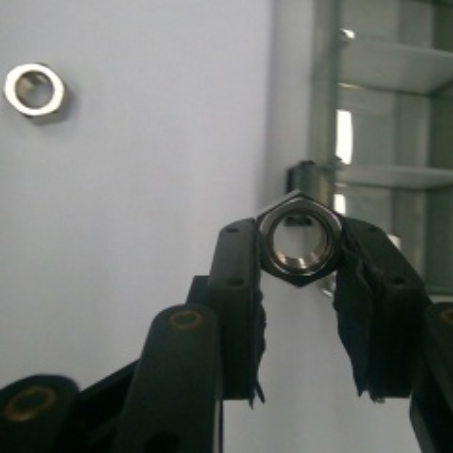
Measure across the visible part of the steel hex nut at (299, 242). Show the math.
Actual size ≈ 2.2 cm
Endpoints: (299, 193), (299, 285)
Size in pixels = 285 - 193 = 92 px
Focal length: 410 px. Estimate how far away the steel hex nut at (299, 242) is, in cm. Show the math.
Depth = focal length · actual size / size in pixels = 410 · 2.2 / 92 = 9.8 cm
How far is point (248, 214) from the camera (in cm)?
19.0
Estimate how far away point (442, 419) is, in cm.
6.4
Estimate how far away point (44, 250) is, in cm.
17.2
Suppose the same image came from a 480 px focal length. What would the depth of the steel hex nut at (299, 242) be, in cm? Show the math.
Depth = focal length · actual size / size in pixels = 480 · 2.2 / 92 = 11.5 cm
